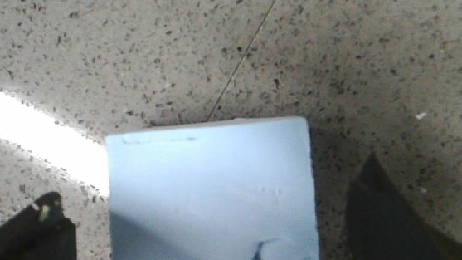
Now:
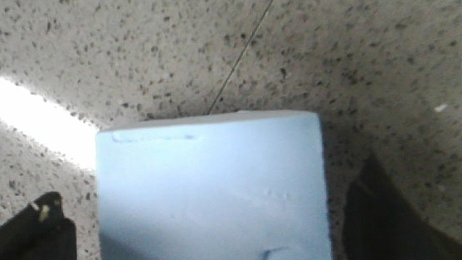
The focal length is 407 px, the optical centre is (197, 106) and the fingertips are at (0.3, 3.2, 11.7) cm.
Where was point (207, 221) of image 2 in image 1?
[207, 214]
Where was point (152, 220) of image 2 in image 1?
[157, 214]
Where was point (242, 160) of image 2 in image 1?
[239, 160]
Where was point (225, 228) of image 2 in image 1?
[223, 221]
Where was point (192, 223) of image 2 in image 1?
[193, 216]
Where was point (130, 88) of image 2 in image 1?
[134, 97]
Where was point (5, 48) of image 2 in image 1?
[18, 60]
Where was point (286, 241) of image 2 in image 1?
[278, 233]
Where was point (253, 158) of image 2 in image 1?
[249, 158]
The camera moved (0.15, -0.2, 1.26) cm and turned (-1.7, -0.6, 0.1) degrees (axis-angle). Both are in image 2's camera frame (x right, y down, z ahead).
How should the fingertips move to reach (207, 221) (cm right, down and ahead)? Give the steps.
Match in image 1: (207, 214)
Lens distortion: small
With the camera's turn undone = (207, 214) rotated by (1.7, 0.6, -0.1) degrees = (211, 201)
Shift in y = 201 − 221 = -20 px
Pixels from centre = 201 − 106 = 95 px
Depth = (focal length × move down − pixels from centre × move ahead) / shift = (407 × (-0.2) − 95 × 1.26) / (-20) = (-81.4 − 119.7) / (-20) = -201.1 / (-20) = 10.1 cm
Right of the camera = (x − centre x) × depth / focal length = (207 − 197) × 10.1 / 407 = 0.2 cm
Down from the camera = (y − centre y) × depth / focal length = (221 − 106) × 10.1 / 407 = 2.9 cm
From the fingertips = (right, down, depth) − fingertips = (0.2, 2.9, 10.1) − (0.3, 3.2, 11.7) = (-0.1, -0.3, -1.6) cm
If I closed now, would that point be between the fingertips? yes
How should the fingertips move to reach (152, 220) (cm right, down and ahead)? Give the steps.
Match in image 1: (157, 214)
Lens distortion: small
With the camera's turn undone = (157, 214) rotated by (1.7, 0.6, -0.1) degrees = (162, 201)
Shift in y = 201 − 220 = -19 px
Pixels from centre = 201 − 106 = 95 px
Depth = (focal length × move down − pixels from centre × move ahead) / shift = (407 × (-0.2) − 95 × 1.26) / (-19) = (-81.4 − 119.7) / (-19) = -201.1 / (-19) = 10.6 cm
Right of the camera = (x − centre x) × depth / focal length = (152 − 197) × 10.6 / 407 = -1.2 cm
Down from the camera = (y − centre y) × depth / focal length = (220 − 106) × 10.6 / 407 = 3.0 cm
From the fingertips = (right, down, depth) − fingertips = (-1.2, 3.0, 10.6) − (0.3, 3.2, 11.7) = (-1.5, -0.2, -1.1) cm
If I closed now, would that point be between the fingertips? yes
